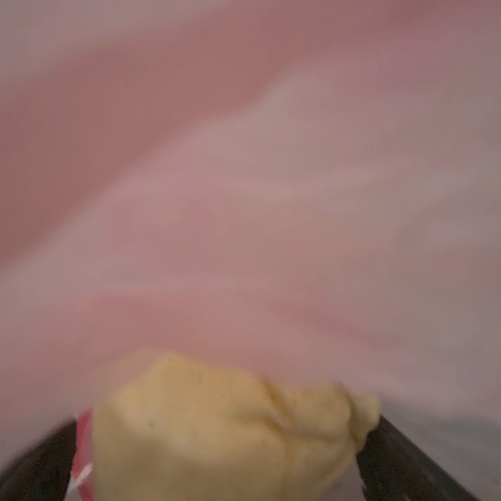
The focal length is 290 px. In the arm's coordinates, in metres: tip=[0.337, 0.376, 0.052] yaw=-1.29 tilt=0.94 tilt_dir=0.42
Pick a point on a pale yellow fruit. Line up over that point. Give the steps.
Pale yellow fruit: pixel (224, 430)
Spot straight below the gripper: (212, 421)
Offset right in the picture ≈ 0.008 m
Offset up in the picture ≈ -0.001 m
Picture right, in the arm's axes = (cos(yaw), sin(yaw)) = (cos(-1.29), sin(-1.29)) = (0.277, -0.961)
Picture up, in the arm's axes = (-sin(yaw), cos(yaw)) = (0.961, 0.277)
Move = offset right * picture right + offset up * picture up = 0.008 * (0.277, -0.961) + (-0.001) * (0.961, 0.277) = (0.001, -0.008) m
New position = tip + move = (0.337, 0.376) + (0.001, -0.008) = (0.338, 0.368) m
Length of the move = sqrt(0.001^2 + (-0.008)^2) = 0.008 m
Lined up already (within 0.02 m)? 0.008 < 0.02, so yes
